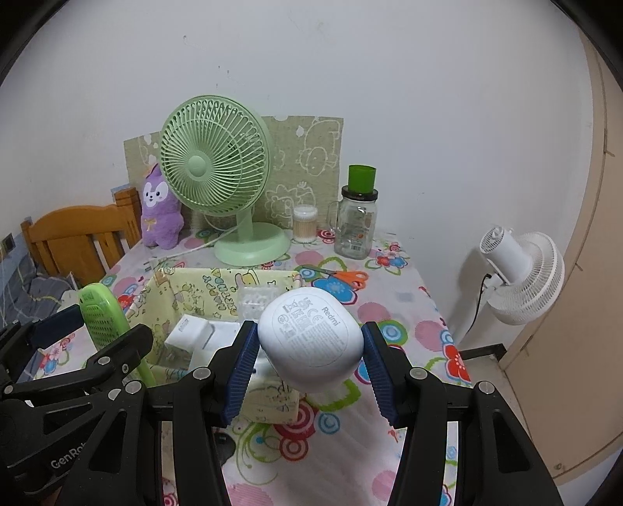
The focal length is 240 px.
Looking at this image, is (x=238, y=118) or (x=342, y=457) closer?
(x=342, y=457)

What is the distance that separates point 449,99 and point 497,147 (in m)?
0.21

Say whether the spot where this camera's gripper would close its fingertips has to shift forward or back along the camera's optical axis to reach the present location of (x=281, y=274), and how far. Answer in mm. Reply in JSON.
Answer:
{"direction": "forward", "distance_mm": 157}

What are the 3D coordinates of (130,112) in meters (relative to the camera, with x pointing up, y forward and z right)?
(0.417, 0.407, -0.485)

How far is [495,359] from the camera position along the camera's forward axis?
100.8 cm

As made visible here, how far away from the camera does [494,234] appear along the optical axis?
1.604 ft

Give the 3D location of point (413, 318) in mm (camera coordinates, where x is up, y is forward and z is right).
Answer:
(-83, 354, 167)

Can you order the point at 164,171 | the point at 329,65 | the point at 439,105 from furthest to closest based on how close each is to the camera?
the point at 439,105 → the point at 329,65 → the point at 164,171

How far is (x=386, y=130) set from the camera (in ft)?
1.55

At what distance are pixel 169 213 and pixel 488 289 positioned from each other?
33.77 inches

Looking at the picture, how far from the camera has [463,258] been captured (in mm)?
663

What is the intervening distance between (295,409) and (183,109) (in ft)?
1.41

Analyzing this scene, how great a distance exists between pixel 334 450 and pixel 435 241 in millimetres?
618

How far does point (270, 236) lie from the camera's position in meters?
0.52

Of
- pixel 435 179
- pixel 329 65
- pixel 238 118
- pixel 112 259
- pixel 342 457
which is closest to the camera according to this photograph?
pixel 342 457

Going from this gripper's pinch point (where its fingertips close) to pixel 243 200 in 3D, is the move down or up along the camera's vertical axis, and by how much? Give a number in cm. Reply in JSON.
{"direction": "up", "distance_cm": 14.7}

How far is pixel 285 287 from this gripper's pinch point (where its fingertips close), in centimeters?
15.7

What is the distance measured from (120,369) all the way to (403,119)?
628mm

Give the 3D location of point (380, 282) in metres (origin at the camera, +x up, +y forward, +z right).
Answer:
(-0.028, 0.431, 0.131)

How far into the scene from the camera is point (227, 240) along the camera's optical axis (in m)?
0.51

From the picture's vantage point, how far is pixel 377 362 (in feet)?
0.28

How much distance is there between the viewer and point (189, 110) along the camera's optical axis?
27.9 centimetres

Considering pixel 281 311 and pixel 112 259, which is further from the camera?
pixel 112 259

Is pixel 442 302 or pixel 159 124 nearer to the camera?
pixel 159 124

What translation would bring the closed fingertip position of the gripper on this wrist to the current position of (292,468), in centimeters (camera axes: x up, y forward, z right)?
(-16.3, 4.6, -1.8)

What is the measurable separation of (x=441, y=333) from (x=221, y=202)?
0.41 meters

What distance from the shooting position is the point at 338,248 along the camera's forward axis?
1.637 feet
